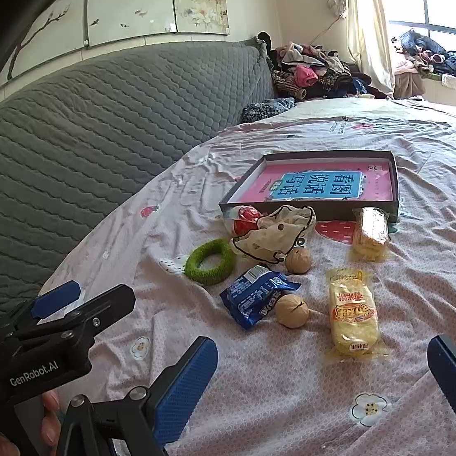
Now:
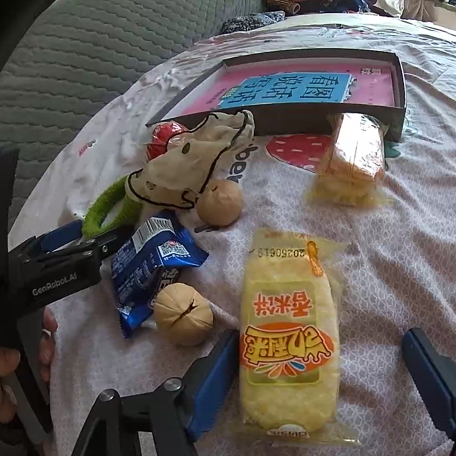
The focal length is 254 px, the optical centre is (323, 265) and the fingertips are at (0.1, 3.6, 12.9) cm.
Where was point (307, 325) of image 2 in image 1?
[362, 303]
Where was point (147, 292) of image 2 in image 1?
[262, 303]
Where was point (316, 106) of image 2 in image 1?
[343, 203]
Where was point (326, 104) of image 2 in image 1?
[350, 201]
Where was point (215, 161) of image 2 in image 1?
[297, 236]
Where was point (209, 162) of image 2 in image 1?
[293, 236]
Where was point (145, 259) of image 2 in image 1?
[262, 285]
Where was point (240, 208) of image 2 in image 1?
[310, 264]
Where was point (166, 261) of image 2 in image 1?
[278, 286]
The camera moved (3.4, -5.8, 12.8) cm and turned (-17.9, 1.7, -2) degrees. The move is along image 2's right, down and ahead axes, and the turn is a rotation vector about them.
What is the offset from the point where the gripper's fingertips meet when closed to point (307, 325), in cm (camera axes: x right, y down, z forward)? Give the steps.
In image 1: (362, 303)
Lens distortion: small
Corrected for the turn = (362, 303) rotated by (17.9, -1.7, 2) degrees = (354, 224)
Disparity in y = 224 - 325 = -101 px
Pixels from centre = 224 - 265 = -41 px
Depth = (focal length × move down - pixels from centre × move ahead) / disparity = (254 × (-5.8) - (-41) × 12.8) / (-101) = (-1473.2 - (-524.8)) / (-101) = -948.4 / (-101) = 9.4 cm
Right of the camera = (x - centre x) × depth / focal length = (307 - 323) × 9.4 / 254 = -0.6 cm
Down from the camera = (y - centre y) × depth / focal length = (325 - 265) × 9.4 / 254 = 2.2 cm
Offset = (right, down, depth) - fingertips = (-0.6, 2.2, 9.4) - (0.1, 3.6, 12.9) = (-0.7, -1.4, -3.5) cm
Is that point where the fingertips would close? no
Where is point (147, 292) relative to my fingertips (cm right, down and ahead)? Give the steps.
In image 1: (262, 303)
Lens distortion: too large to triangulate
Depth ≈ 12.2 cm
Right of the camera ≈ -10.4 cm
Down from the camera ≈ 1.6 cm
Offset = (right, down, depth) - fingertips = (-10.4, 1.6, 12.2) - (0.1, 3.6, 12.9) = (-10.5, -2.0, -0.7) cm
Is that point where the fingertips would close? no
